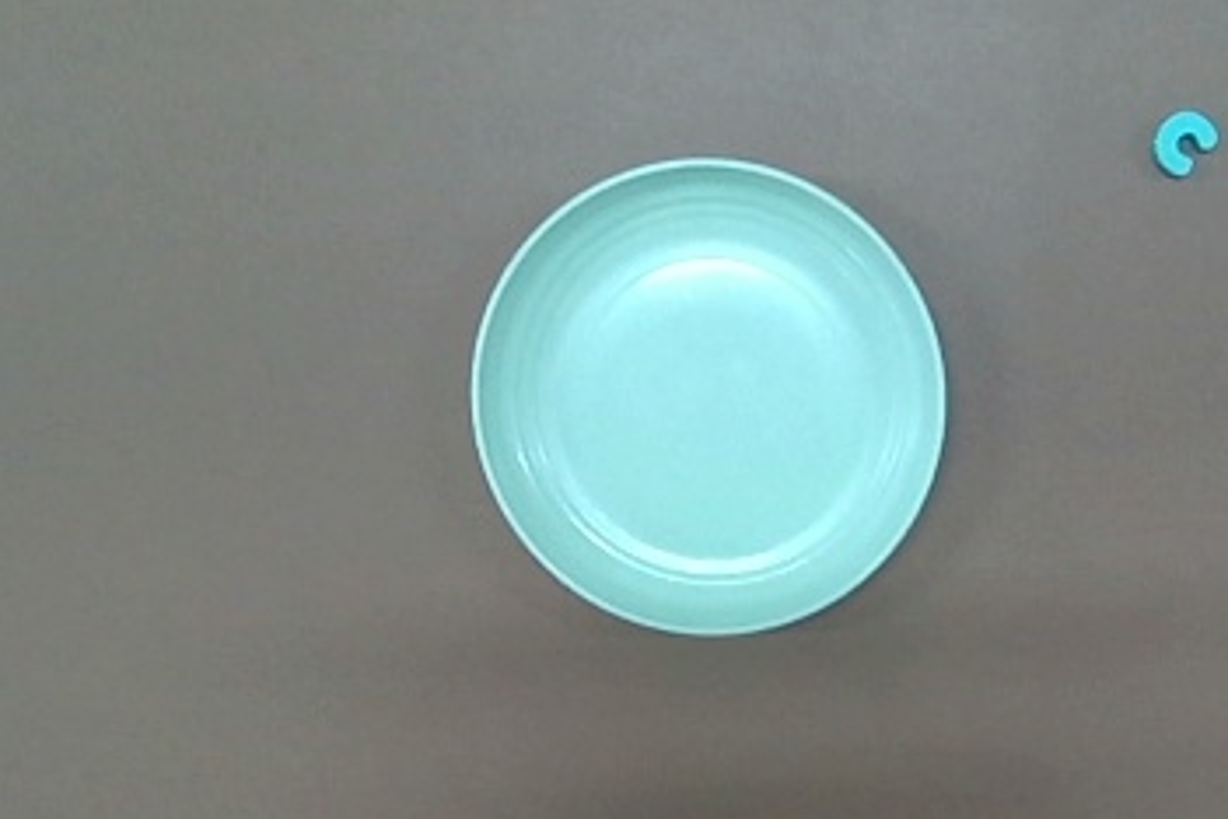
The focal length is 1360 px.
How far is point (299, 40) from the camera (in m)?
0.557
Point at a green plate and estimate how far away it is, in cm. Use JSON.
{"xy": [704, 383], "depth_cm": 58.1}
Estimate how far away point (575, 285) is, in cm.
56.9
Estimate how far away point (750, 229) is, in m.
0.563
